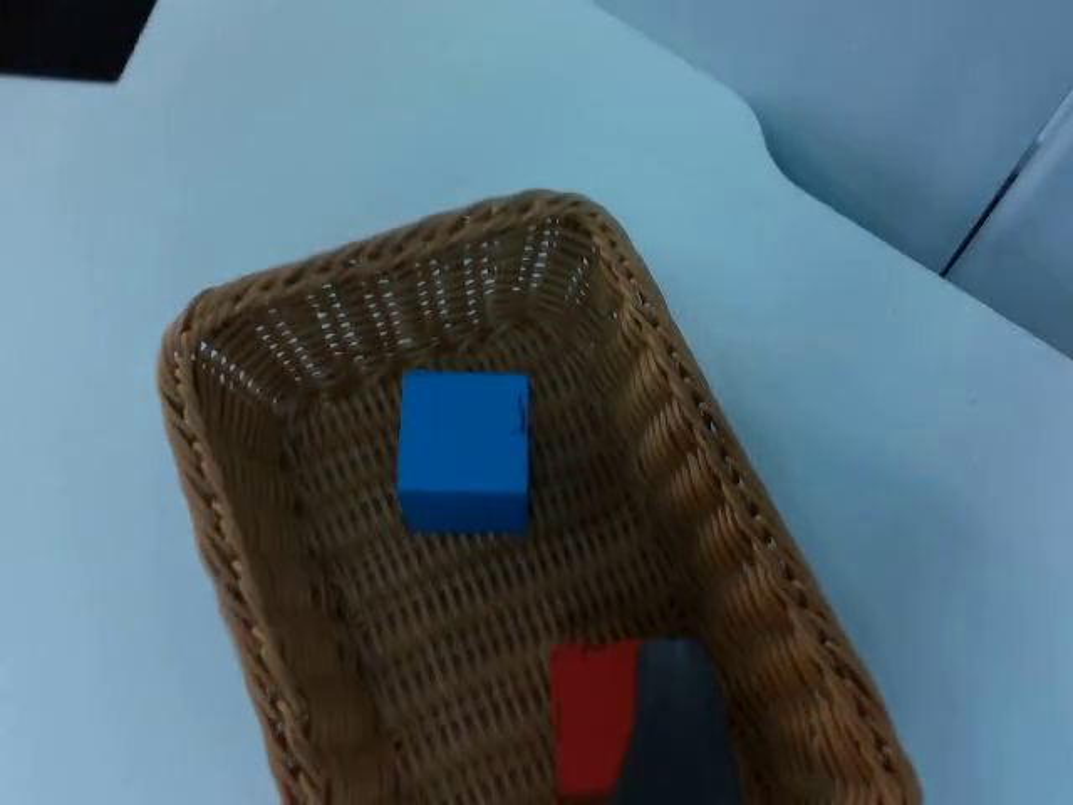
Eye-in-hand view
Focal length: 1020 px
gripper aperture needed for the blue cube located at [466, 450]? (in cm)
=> 5.0
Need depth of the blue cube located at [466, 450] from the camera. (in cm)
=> 38.3
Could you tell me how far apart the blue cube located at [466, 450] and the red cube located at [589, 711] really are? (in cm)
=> 10.5
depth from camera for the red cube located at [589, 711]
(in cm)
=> 34.9
